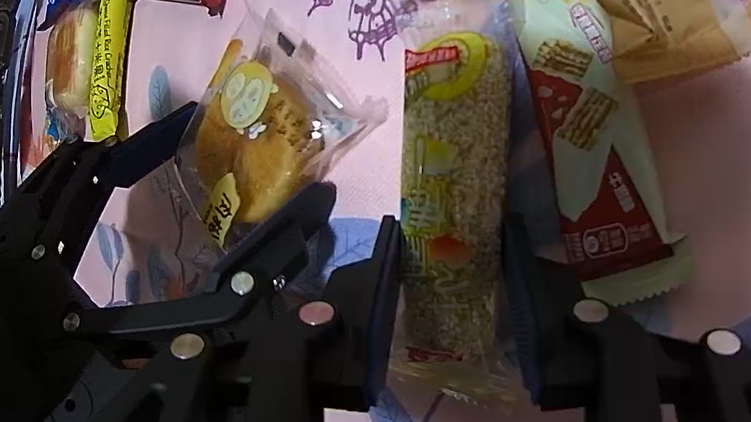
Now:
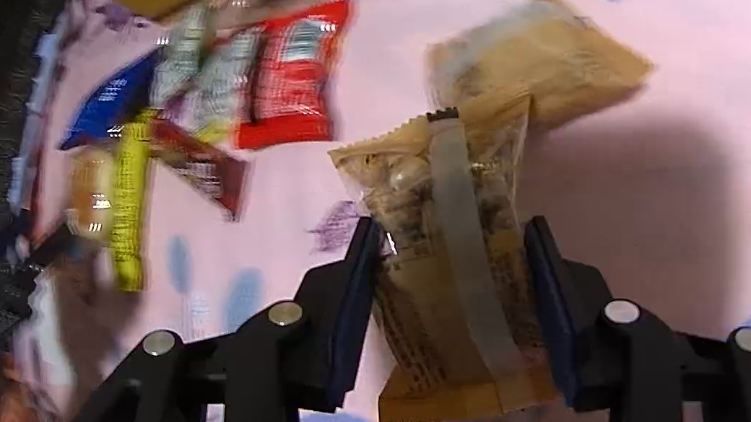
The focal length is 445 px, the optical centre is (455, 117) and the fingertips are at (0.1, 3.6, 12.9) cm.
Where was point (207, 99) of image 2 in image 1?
out of view
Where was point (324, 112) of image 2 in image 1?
out of view
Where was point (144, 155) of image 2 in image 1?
[124, 0]
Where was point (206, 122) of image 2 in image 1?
out of view
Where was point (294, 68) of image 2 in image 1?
out of view
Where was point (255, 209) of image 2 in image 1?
out of view
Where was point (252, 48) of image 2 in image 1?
out of view
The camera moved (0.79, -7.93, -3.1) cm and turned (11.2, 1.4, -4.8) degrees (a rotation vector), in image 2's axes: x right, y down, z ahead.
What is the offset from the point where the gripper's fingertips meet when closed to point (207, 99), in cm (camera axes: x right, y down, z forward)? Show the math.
In image 1: out of view, so can't triangulate
Estimated depth ≈ 24.4 cm
Right of the camera ≈ -15.3 cm
Down from the camera ≈ -1.1 cm
From the fingertips = (right, down, depth) - fingertips = (-15.3, -1.1, 24.4) - (0.1, 3.6, 12.9) = (-15.4, -4.7, 11.5) cm
Between the fingers? no
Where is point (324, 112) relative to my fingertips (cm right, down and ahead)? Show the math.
In image 1: out of view, so can't triangulate
Estimated depth ≈ 20.9 cm
Right of the camera ≈ -6.3 cm
Down from the camera ≈ -0.2 cm
From the fingertips = (right, down, depth) - fingertips = (-6.3, -0.2, 20.9) - (0.1, 3.6, 12.9) = (-6.4, -3.8, 8.0) cm
Between the fingers? no
